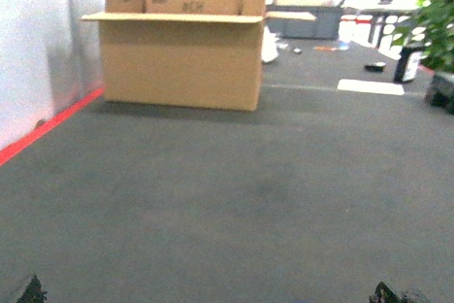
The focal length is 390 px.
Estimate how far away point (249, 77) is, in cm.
109.2
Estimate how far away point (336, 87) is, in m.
1.441
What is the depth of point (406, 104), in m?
1.250
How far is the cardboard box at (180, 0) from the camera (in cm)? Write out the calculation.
True span ≈ 26.5 cm
Edge pixels: (145, 0), (242, 0)
Apparent span = 242 − 145 = 97 px
Distance from the camera = focal length × true span ÷ apparent span = 390 × 26.5 ÷ 97 = 106.5 cm
